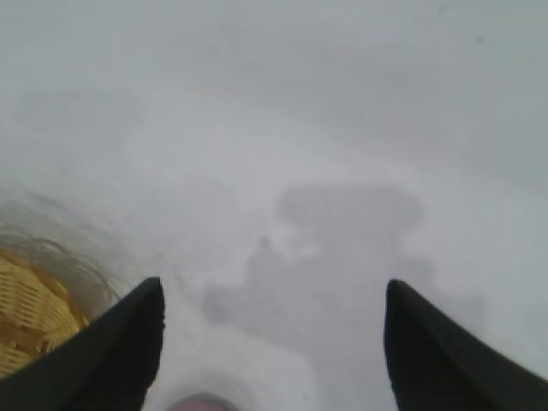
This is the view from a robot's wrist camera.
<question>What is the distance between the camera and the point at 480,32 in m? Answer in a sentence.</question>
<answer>The point at 480,32 sits about 0.277 meters away.</answer>
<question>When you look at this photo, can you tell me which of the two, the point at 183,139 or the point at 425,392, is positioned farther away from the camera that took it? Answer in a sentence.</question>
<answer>I'd go with the point at 183,139.</answer>
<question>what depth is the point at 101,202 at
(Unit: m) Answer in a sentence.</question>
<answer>It's 0.298 meters away.</answer>
